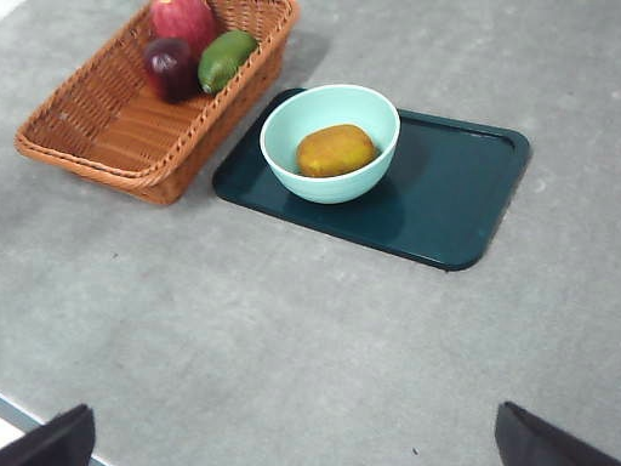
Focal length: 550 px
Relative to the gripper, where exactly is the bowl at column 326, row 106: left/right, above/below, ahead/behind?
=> That's 0.030 metres right, 0.047 metres up and 0.429 metres forward.
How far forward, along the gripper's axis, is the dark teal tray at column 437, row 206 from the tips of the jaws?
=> The dark teal tray: 0.362 metres.
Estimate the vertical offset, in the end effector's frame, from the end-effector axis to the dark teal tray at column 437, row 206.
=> The TCP, moving up or down in the gripper frame to center on the dark teal tray at column 437, row 206, needs to go 0.032 metres down.
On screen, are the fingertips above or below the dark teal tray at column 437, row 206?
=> In the frame, the fingertips are below the dark teal tray at column 437, row 206.
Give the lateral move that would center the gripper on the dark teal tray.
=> Estimate: 0.123 metres right.
